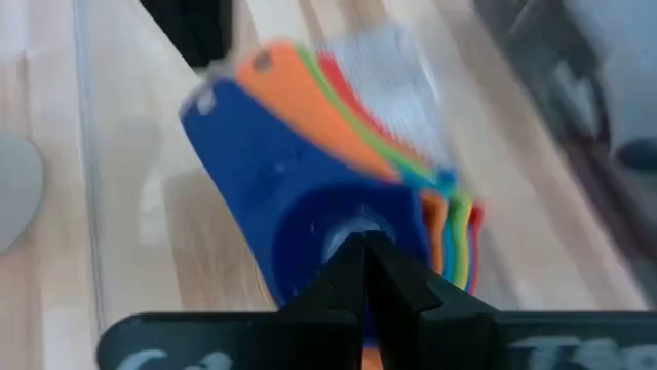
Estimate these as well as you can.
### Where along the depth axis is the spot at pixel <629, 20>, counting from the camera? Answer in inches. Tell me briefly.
The camera is separated from the spot at pixel <629, 20> by 6.3in.

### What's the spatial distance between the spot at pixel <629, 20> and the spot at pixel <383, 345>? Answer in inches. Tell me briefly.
The Euclidean distance from the spot at pixel <629, 20> to the spot at pixel <383, 345> measures 7.6in.

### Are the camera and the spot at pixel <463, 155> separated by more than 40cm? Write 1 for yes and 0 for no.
0

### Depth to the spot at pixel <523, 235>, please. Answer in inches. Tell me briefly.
The distance from the camera to the spot at pixel <523, 235> is 7.0in.

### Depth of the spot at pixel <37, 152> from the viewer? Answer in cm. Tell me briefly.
In camera coordinates, the spot at pixel <37, 152> has a depth of 22.8cm.

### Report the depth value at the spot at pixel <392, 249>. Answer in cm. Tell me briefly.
The estimated depth of the spot at pixel <392, 249> from the camera is 8.9cm.

